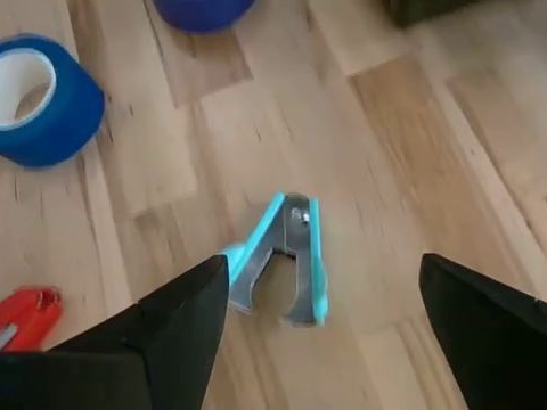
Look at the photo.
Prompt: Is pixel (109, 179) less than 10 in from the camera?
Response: yes

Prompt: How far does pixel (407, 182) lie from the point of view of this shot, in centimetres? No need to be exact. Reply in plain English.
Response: From the viewpoint of this photo, pixel (407, 182) is 16 cm away.

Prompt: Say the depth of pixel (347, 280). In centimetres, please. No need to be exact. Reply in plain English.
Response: The distance from the camera to pixel (347, 280) is 16 cm.

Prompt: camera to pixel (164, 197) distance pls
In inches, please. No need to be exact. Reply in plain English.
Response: Pixel (164, 197) is at a depth of 7 in.

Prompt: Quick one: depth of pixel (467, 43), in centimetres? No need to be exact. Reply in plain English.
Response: In camera coordinates, pixel (467, 43) has a depth of 18 cm.

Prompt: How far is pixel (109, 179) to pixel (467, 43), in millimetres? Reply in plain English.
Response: As the crow flies, pixel (109, 179) to pixel (467, 43) is 193 mm.

